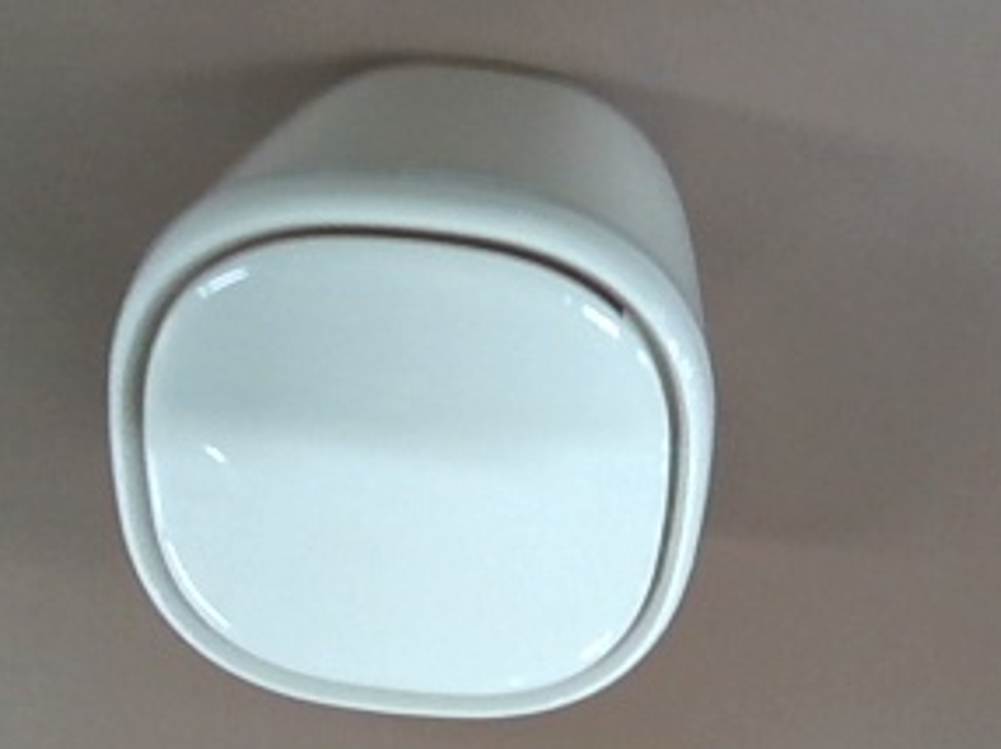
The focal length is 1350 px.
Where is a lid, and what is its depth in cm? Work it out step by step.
Position in the image: (407, 435)
Opposite edges: (148, 472), (673, 472)
Span in the image = 673 - 148 = 525 px
Actual span: about 11.5 cm
Depth = focal length * actual span / span in the image = 1350 * 11.5 / 525 = 29.6 cm
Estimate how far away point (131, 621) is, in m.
0.482
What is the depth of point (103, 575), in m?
0.473
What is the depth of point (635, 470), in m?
0.289
